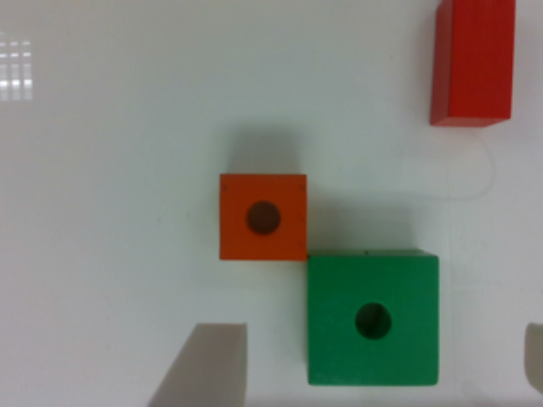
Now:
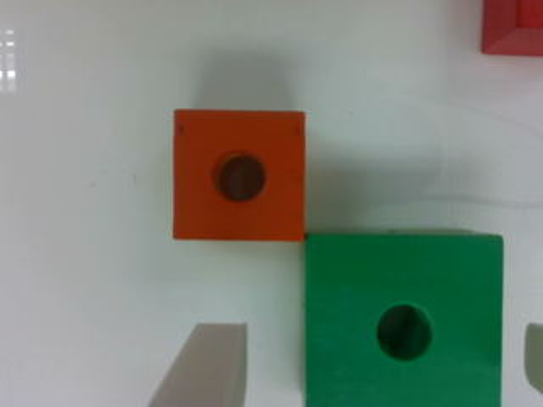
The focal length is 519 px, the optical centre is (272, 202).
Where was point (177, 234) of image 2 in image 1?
[222, 257]
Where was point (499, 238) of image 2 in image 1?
[436, 257]
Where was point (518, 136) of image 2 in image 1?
[457, 183]
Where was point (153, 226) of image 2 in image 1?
[201, 248]
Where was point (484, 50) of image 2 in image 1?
[432, 123]
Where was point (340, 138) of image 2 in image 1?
[331, 185]
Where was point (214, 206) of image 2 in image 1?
[247, 238]
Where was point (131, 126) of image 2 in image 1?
[185, 178]
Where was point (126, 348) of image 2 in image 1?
[182, 334]
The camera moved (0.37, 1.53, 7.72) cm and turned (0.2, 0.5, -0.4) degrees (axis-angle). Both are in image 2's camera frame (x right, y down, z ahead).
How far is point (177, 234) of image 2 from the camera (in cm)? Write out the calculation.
Same point in image 1: (222, 257)
Lens distortion: small
With the camera's turn undone = (222, 257) rotated by (-0.2, -0.5, 0.4) degrees = (217, 259)
Parallax in x = 217 - 177 = 40 px
Pixels from centre = 217 - 272 = -55 px
Depth = (focal length × move right - pixels from centre × move ahead) / parallax = (519 × 0.37 - (-55) × 7.72) / 40 = (192.03 - (-424.6)) / 40 = 616.63 / 40 = 15.4 cm
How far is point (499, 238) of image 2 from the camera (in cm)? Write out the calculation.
Same point in image 1: (436, 257)
Lens distortion: small
With the camera's turn undone = (436, 257) rotated by (-0.2, -0.5, 0.4) degrees = (431, 260)
Parallax in x = 431 - 499 = -68 px
Pixels from centre = 431 - 272 = 159 px
Depth = (focal length × move right - pixels from centre × move ahead) / parallax = (519 × 0.37 - 159 × 7.72) / (-68) = (192.03 - 1227.48) / (-68) = -1035.45 / (-68) = 15.2 cm
